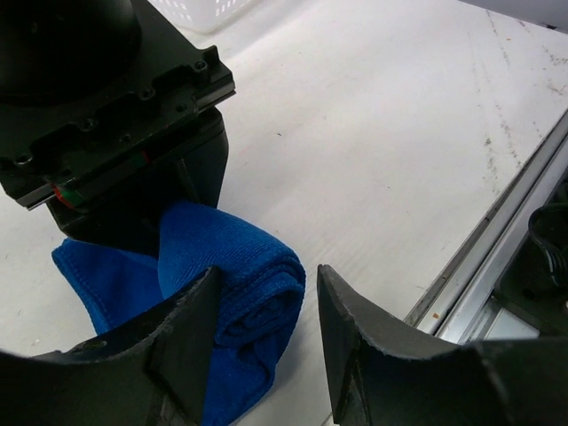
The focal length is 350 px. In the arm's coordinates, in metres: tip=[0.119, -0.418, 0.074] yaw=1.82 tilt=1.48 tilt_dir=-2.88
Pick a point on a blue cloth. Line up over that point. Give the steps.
Blue cloth: at (117, 284)
Spot straight below the gripper: (270, 272)
Gap right in the picture ≈ -0.096 m
Gap up in the picture ≈ 0.019 m, ignoring height (the point only appears below the landing spot because of the viewpoint)
Picture right, in the arm's axes = (cos(yaw), sin(yaw)) = (cos(1.82), sin(1.82)) = (-0.247, 0.969)
Picture up, in the arm's axes = (-sin(yaw), cos(yaw)) = (-0.969, -0.247)
Move = gap right * picture right + gap up * picture up = -0.096 * (-0.247, 0.969) + 0.019 * (-0.969, -0.247) = (0.005, -0.098) m
Target = tip + move = (0.119, -0.418) + (0.005, -0.098) = (0.124, -0.516) m
Distance to move = sqrt(0.005^2 + (-0.098)^2) = 0.098 m
Lined up before moving (within 0.02 m)? 0.098 >= 0.02, so no
